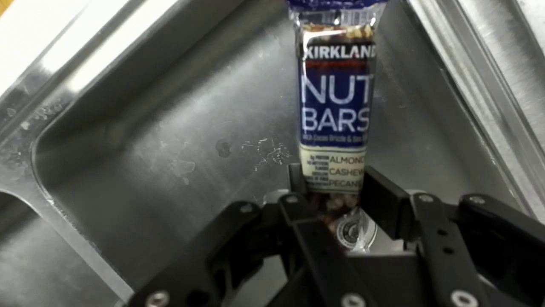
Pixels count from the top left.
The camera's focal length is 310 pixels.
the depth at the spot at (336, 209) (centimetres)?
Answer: 15.0 cm
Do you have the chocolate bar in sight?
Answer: Yes
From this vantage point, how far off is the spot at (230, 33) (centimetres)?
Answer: 33.5 cm
